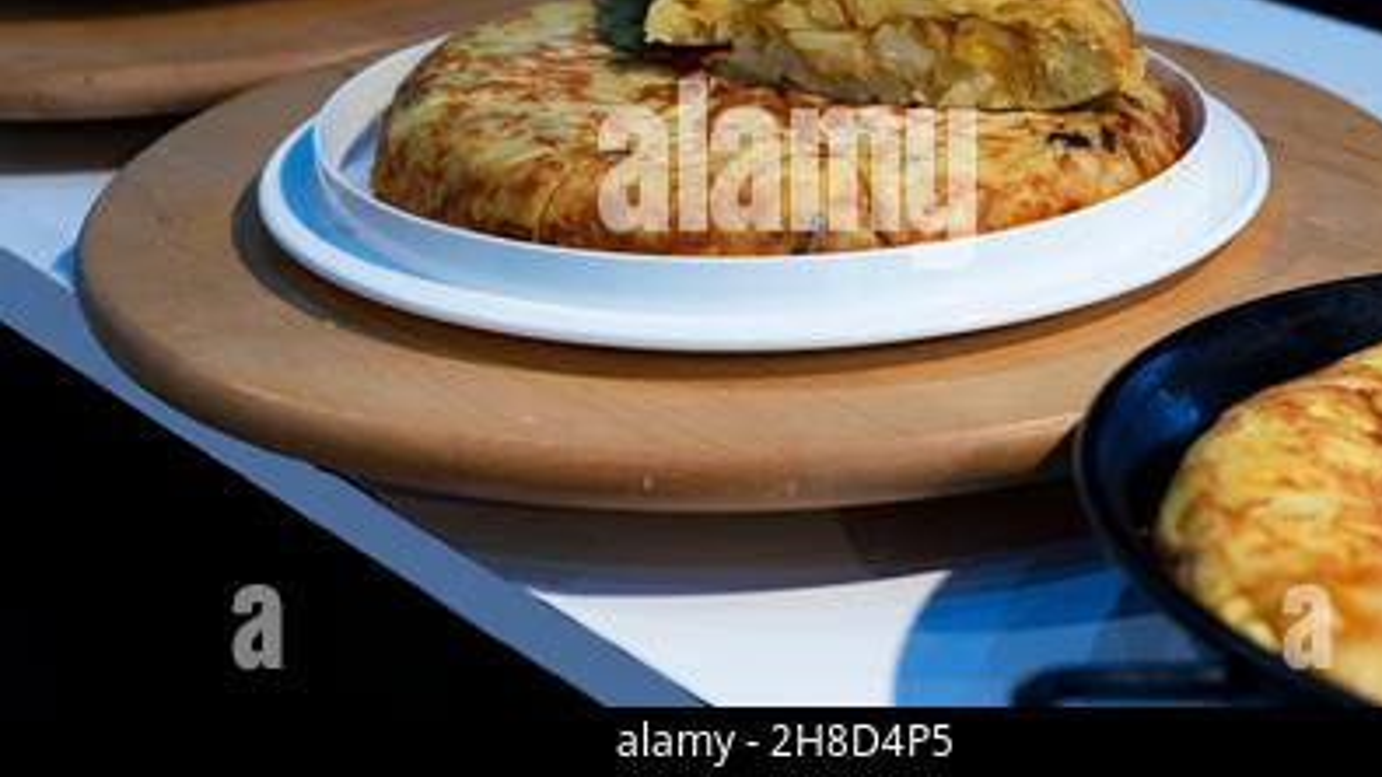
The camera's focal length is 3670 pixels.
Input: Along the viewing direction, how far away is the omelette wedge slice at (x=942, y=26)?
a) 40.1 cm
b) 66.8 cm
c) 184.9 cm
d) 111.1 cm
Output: d
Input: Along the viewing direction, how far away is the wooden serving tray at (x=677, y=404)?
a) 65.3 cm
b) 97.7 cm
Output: b
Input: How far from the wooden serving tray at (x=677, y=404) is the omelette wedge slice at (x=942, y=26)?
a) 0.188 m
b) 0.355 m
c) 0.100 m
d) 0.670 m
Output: a
